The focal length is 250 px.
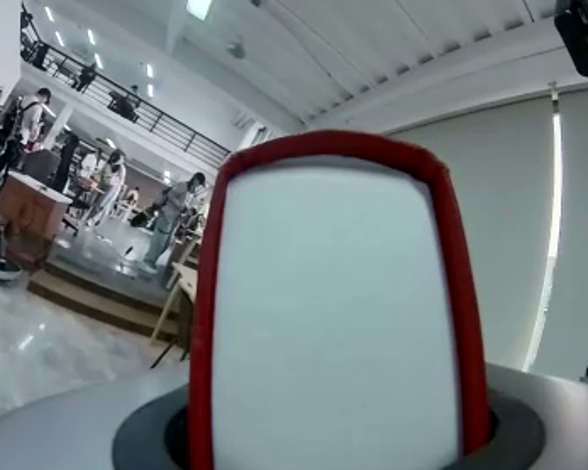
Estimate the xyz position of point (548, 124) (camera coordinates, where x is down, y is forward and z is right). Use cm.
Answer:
(-61.3, 94.0, 140.0)

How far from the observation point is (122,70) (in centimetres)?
427.2

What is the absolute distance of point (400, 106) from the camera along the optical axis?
6.143 feet

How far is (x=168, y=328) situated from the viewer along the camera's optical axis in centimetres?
232.5

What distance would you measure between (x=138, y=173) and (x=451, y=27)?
19.109ft

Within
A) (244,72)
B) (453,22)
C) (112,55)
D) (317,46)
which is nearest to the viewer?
(453,22)

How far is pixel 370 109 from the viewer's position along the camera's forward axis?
7.072ft

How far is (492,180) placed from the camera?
3.842 feet

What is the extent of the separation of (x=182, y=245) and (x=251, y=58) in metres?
2.681

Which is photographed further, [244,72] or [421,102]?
[244,72]

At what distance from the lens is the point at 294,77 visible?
2413 millimetres

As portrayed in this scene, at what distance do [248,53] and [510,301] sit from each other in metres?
2.984

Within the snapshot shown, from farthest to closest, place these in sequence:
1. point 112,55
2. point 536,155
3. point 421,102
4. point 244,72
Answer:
point 112,55, point 244,72, point 421,102, point 536,155

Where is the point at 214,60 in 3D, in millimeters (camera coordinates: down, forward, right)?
(-2021, 2607, -983)

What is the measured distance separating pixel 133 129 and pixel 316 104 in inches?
169.56

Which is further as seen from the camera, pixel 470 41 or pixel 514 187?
pixel 470 41

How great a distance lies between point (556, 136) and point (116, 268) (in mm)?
4106

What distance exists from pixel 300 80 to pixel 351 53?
739mm

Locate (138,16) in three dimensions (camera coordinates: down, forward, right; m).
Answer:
(-2.376, 2.112, -1.821)

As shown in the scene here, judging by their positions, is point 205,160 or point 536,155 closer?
point 536,155

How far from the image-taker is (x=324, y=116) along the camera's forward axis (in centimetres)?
277.4

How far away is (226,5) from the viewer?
1.757 m

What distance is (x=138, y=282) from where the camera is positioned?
9.213ft
